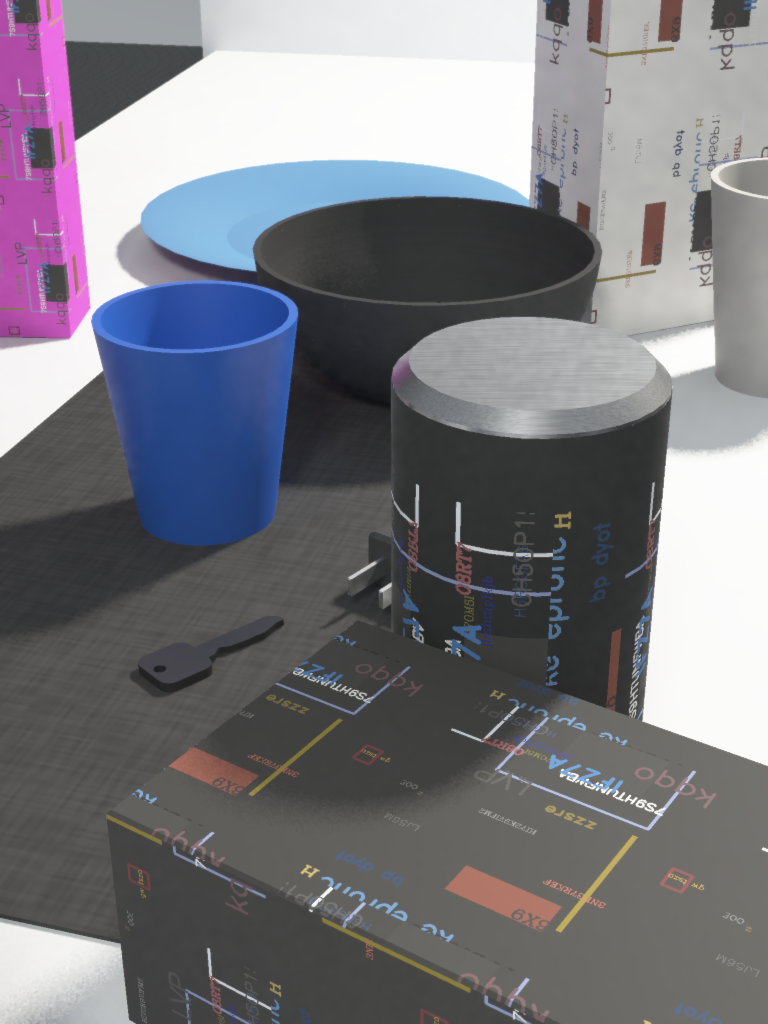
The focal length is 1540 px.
Input: is the bowl at (418, 270) nearer to camera compared to pixel (308, 203)
Yes or no?
Output: Yes.
Input: Straight-line distance, the can at (531, 501) to the cup at (200, 403), in cm?
Output: It comes to 18.7 cm.
Input: how far away is pixel (510, 335) from the key at (198, 659)
Give it in cm.
Output: They're about 15.2 cm apart.
Input: Please estimate how far the bowl at (418, 270) lies from pixel (759, 204). Give it in cm.
Output: I get 16.6 cm.
Input: Can you estimate how far pixel (308, 203) is from pixel (662, 796), in cm?
Output: The distance is about 63.0 cm.
